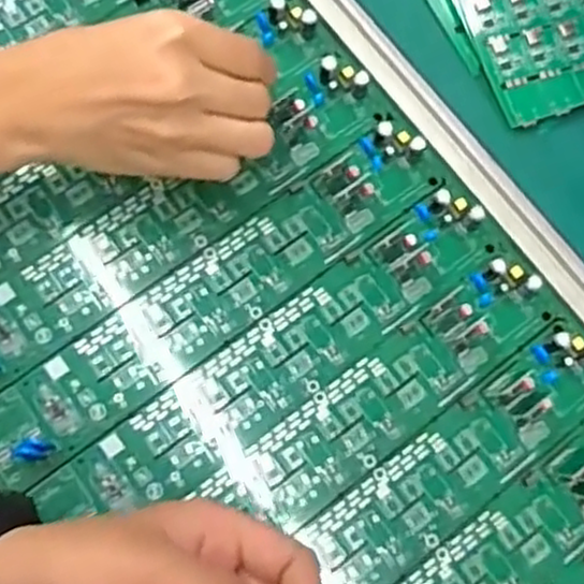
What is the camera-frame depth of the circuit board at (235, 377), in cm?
40.0
